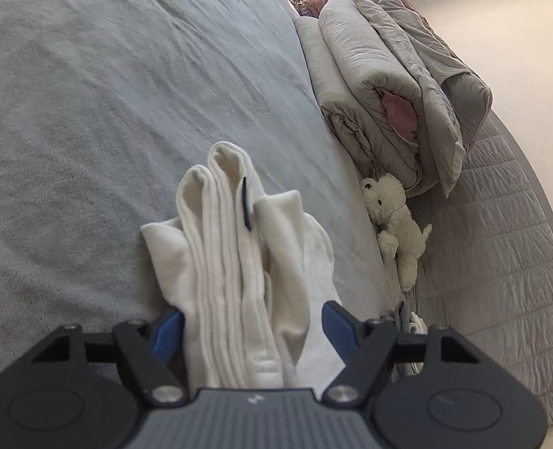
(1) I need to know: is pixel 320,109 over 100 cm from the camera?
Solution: no
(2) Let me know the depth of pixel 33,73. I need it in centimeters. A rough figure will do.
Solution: 10
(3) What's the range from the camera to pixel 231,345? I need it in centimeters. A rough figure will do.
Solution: 12
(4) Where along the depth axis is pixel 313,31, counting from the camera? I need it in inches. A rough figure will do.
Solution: 32
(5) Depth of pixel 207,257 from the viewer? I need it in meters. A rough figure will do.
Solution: 0.13
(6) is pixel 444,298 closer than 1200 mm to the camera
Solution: yes
